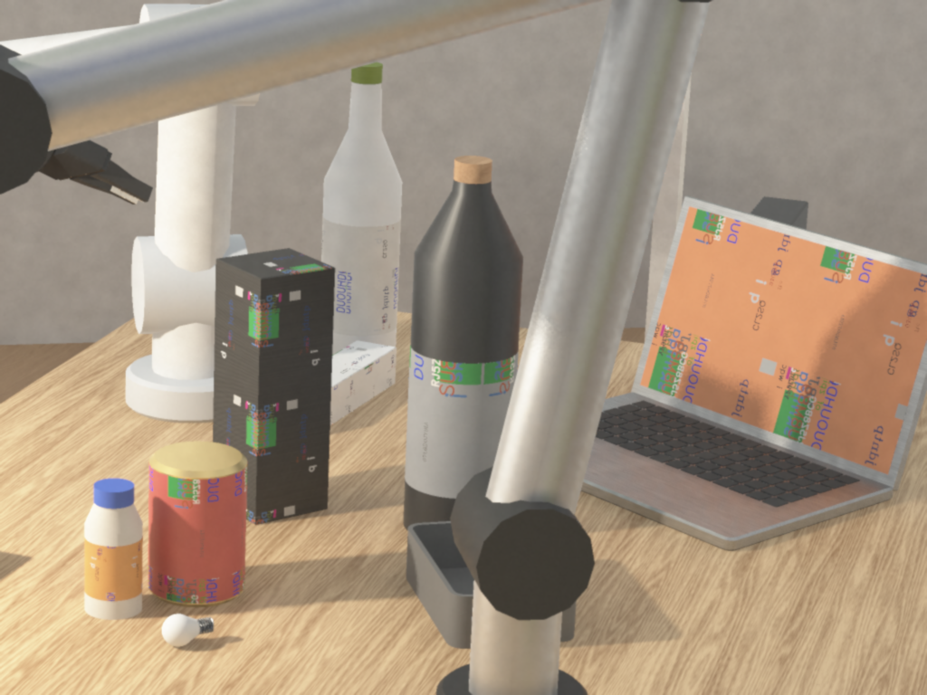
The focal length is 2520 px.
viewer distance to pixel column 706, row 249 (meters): 2.37
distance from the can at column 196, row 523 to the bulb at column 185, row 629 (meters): 0.09
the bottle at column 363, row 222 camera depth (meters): 2.42
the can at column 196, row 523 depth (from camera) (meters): 1.88
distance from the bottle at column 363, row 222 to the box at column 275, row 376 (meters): 0.41
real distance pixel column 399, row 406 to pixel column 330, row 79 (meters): 2.62
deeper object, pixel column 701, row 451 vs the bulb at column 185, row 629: pixel column 701, row 451
